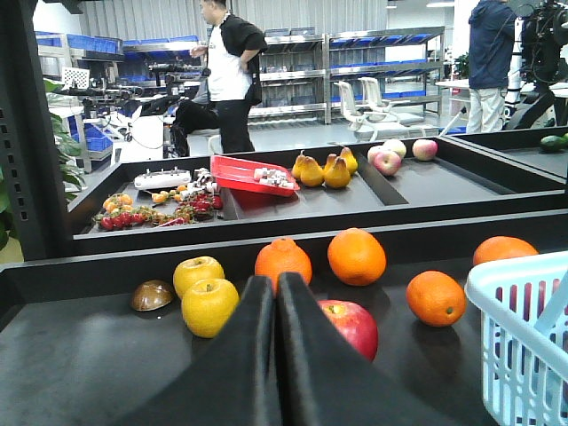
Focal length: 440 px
Question: Less than 160 centimetres between the lens and the spot at (387,217)? Write 1 for yes and 0 for no.
Answer: 1

Question: How far do you reckon the spot at (456,295) is from the basket located at (520,288) in centimeters? Just the number.
Answer: 14.0

Question: What's the range from the camera to the basket located at (520,288) in centimeters? Just the number.
Answer: 46.7

Question: Straight-line distance, the spot at (509,284) to the spot at (166,257) in centimeters? Just the number.
Answer: 52.0

Question: Camera distance of the spot at (42,310) in centimeters? Just the number.
Answer: 72.7

